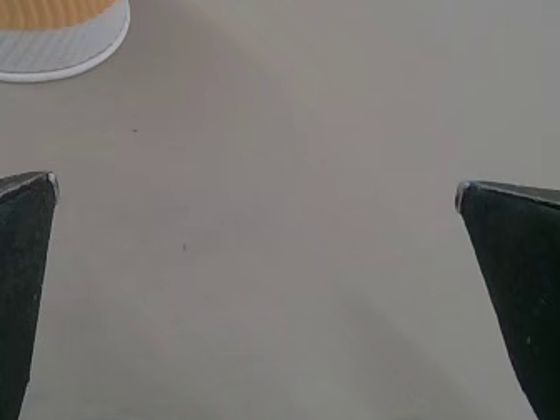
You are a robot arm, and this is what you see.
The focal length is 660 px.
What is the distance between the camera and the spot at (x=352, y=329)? Roughly 0.182 m.
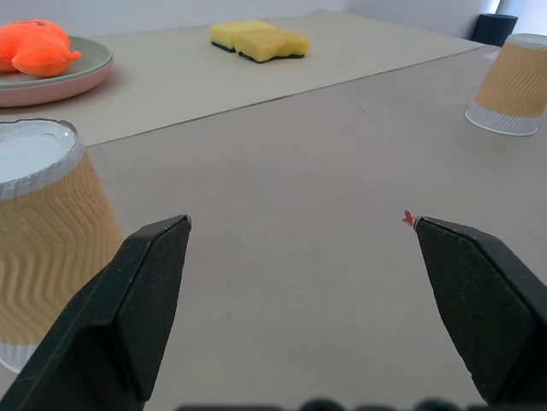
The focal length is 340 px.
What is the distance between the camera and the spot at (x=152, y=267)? Roughly 0.073 m.
